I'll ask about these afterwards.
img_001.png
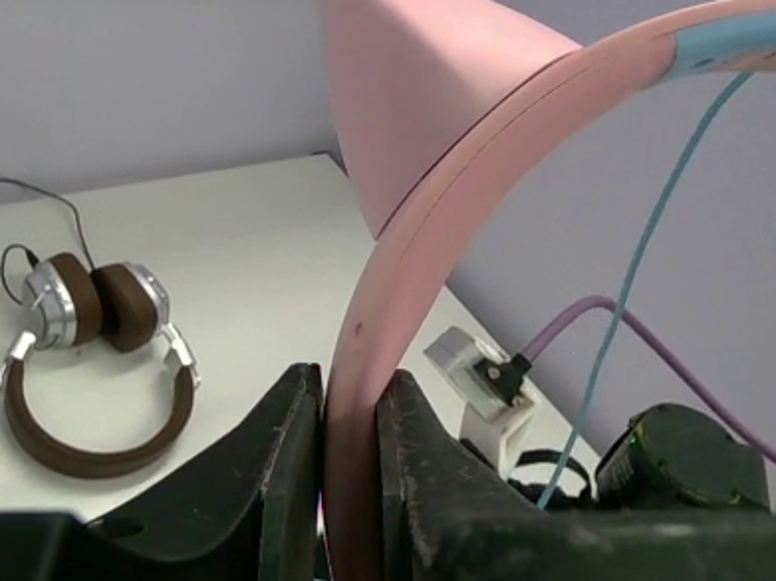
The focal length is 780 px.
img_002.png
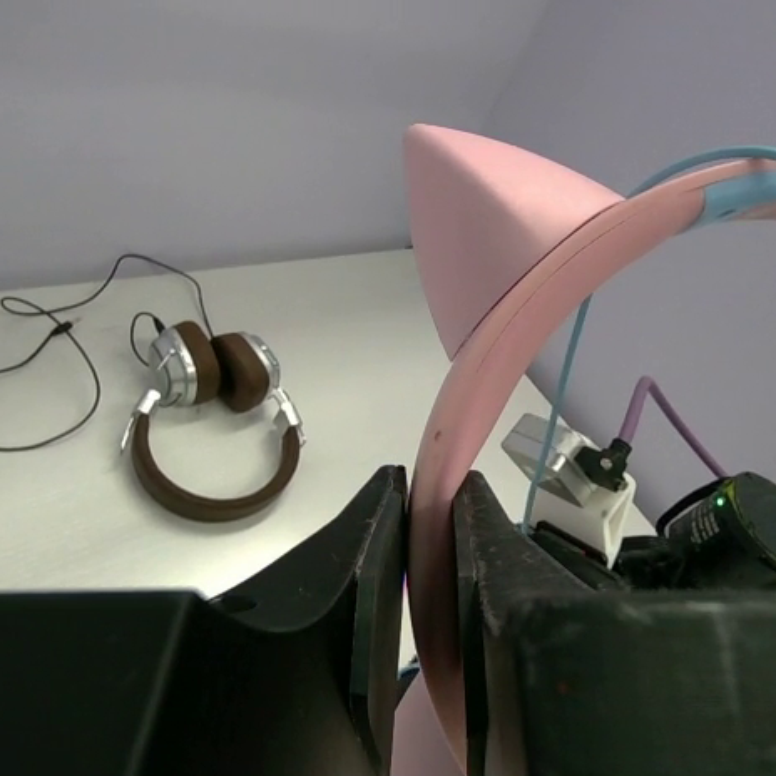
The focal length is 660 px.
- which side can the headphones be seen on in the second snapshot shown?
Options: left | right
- left
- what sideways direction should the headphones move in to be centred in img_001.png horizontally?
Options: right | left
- right
